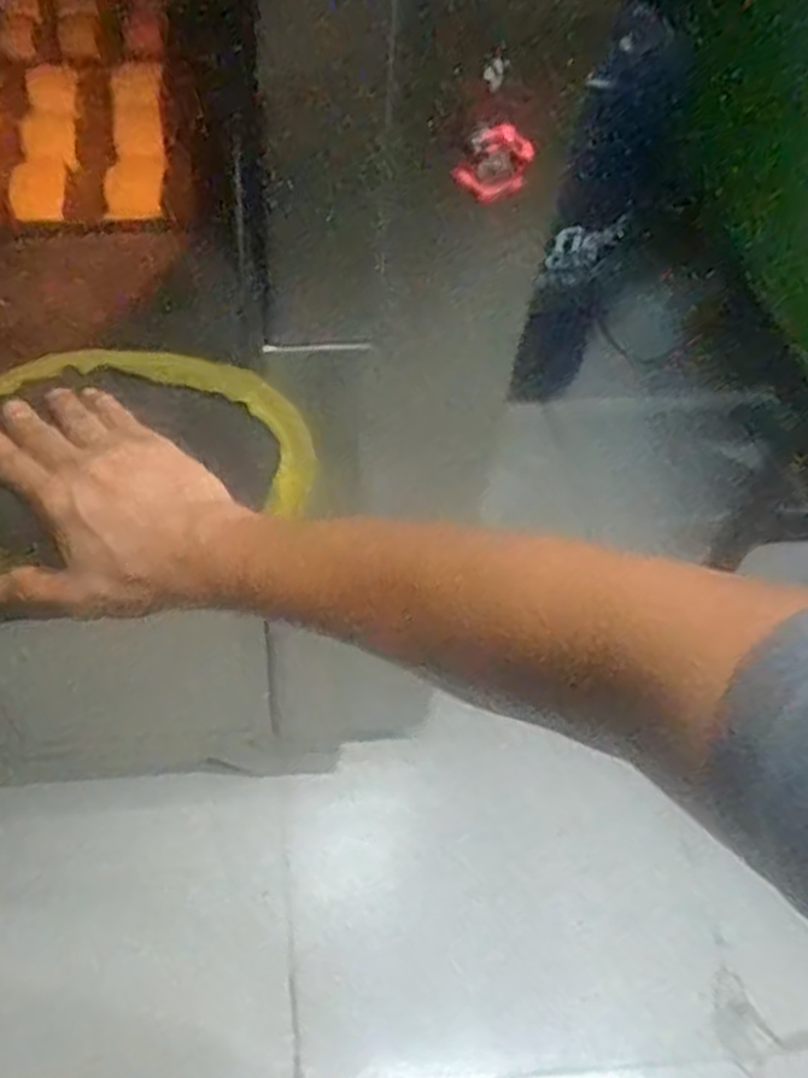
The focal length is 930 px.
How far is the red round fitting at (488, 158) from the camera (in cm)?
59.7
